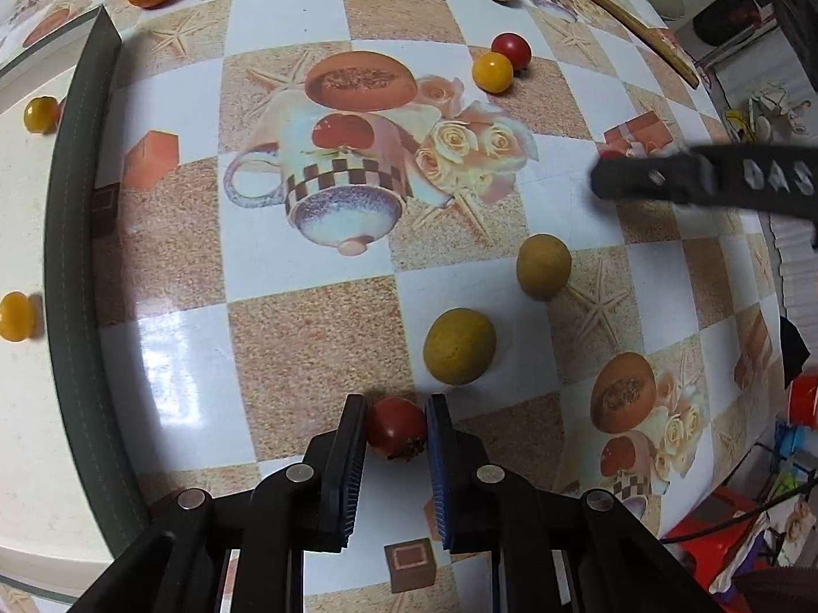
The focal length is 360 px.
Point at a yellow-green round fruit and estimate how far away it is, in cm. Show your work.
Pixel: (458, 350)
Endpoints: (447, 384), (472, 309)
Apparent span = √((472 - 447)² + (384 - 309)²) = 79 px
True span ≈ 2.7 cm
Depth = focal length · true span / apparent span = 360 · 2.7 / 79 = 12.3 cm
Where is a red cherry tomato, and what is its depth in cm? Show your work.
Pixel: (397, 431)
Endpoints: (396, 396), (396, 458)
Apparent span = 458 - 396 = 62 px
True span ≈ 2.0 cm
Depth = focal length · true span / apparent span = 360 · 2.0 / 62 = 11.6 cm
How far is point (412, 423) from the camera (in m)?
0.11
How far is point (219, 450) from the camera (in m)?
0.12
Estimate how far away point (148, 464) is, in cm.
11.1
